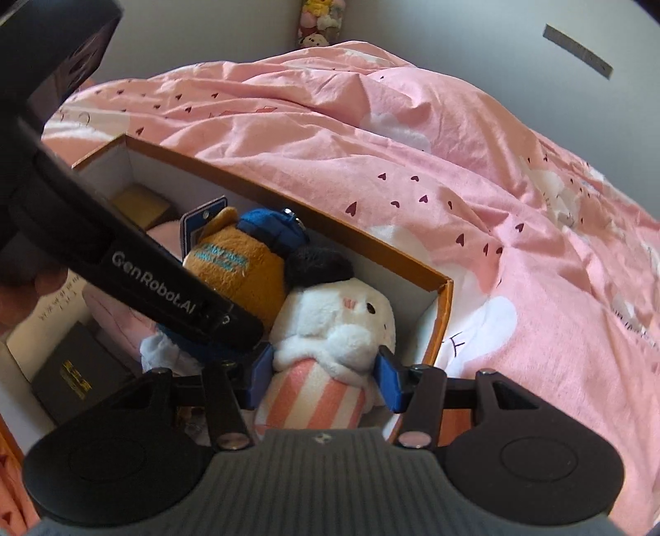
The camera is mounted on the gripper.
Q: how far between the bear located at 235,268 and the white plush located at 334,326
Tell me briefly.
A: 6 centimetres
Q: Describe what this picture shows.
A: A black gripper with blue fingertips reaches toward soft toys in an open box with an orange-brown rim, resting on pink patterned bedding.
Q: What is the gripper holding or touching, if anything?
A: The gripper's blue-tipped fingers are on either side of a white plush toy and appear to be touching it.
Q: Based on this photo, what's the distance between the point at 346,205 and the black box located at 78,379? Tell me briefly.
A: Approximately 28 centimetres.
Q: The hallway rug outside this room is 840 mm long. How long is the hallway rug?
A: 840 mm
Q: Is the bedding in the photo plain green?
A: No, it is pink.
